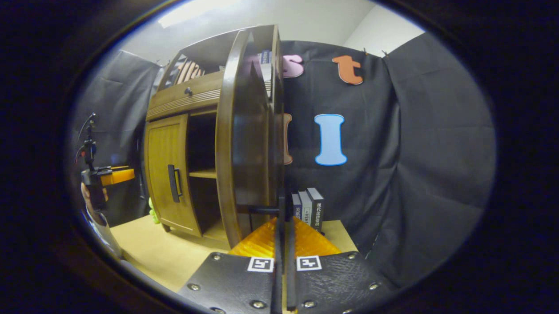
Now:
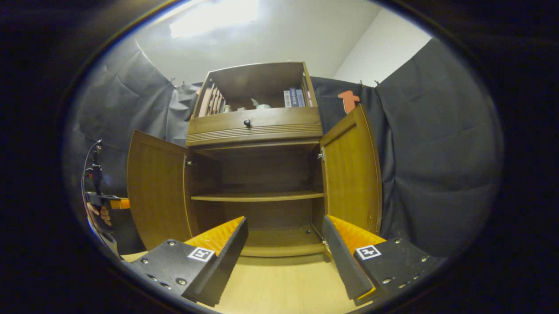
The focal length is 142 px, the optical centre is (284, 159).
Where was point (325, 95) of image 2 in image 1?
[316, 59]
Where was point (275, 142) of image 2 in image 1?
[211, 110]
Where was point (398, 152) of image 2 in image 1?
[404, 133]
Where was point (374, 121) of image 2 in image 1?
[377, 90]
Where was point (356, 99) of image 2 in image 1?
[356, 65]
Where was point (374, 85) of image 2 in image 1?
[382, 55]
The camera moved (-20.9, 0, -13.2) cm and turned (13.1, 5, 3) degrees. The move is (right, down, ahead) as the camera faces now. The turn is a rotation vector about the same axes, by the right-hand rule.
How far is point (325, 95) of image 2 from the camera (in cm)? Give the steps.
In image 1: (316, 59)
Lens distortion: too large to triangulate
Depth by eye ≈ 95.9 cm
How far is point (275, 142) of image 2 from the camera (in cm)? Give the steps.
In image 1: (211, 110)
Lens distortion: too large to triangulate
Depth by eye ≈ 47.3 cm
